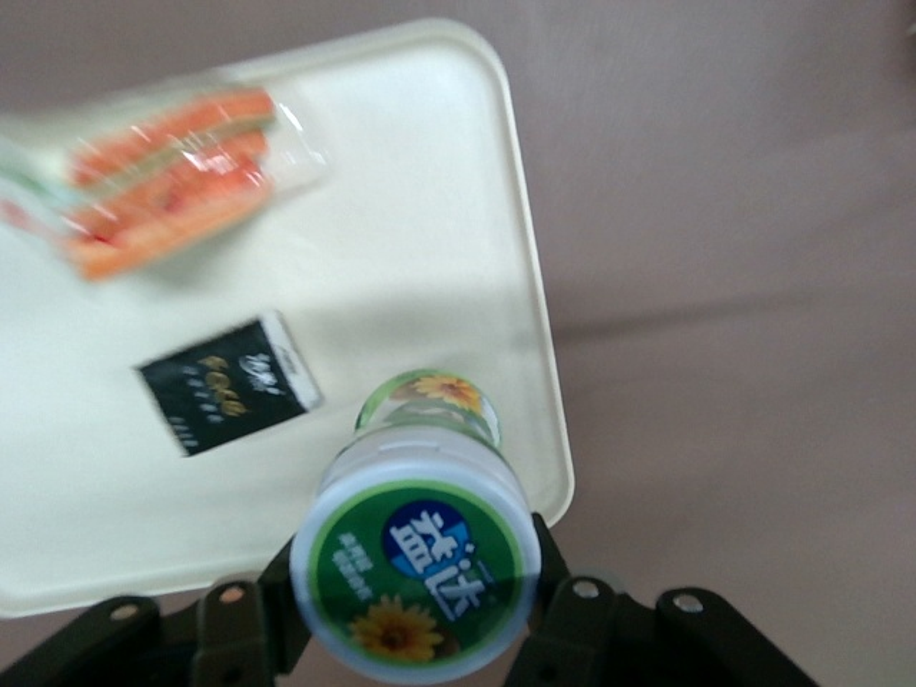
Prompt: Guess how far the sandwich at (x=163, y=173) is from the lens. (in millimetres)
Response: It's roughly 207mm from the lens.

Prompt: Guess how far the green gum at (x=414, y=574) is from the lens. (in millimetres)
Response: It's roughly 117mm from the lens.

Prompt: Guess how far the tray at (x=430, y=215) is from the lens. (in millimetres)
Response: It's roughly 278mm from the lens.

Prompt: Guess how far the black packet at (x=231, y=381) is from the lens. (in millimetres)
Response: It's roughly 275mm from the lens.

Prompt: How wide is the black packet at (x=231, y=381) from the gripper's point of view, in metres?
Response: 0.074m wide.

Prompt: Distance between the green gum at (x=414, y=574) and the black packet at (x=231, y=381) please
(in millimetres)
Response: It's about 193mm.

